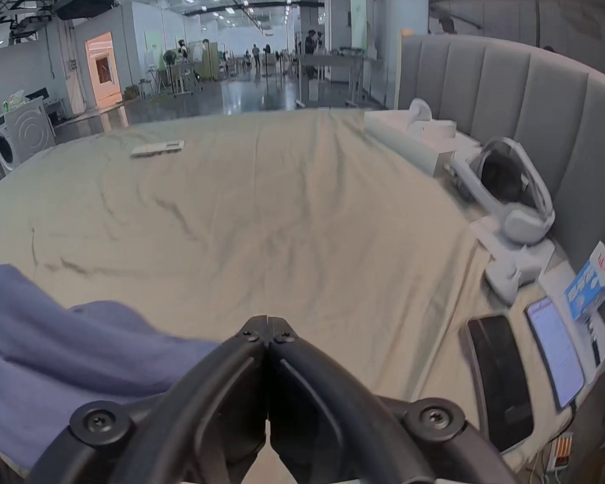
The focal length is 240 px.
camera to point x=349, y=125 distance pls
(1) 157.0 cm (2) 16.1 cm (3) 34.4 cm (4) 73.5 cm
4
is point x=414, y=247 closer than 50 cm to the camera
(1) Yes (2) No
1
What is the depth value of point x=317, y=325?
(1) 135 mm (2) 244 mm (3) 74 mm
2
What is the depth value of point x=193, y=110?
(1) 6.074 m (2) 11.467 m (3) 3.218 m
3
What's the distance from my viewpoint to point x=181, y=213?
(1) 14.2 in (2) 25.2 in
1
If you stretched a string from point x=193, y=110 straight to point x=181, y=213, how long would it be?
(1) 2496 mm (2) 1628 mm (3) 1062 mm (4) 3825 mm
4
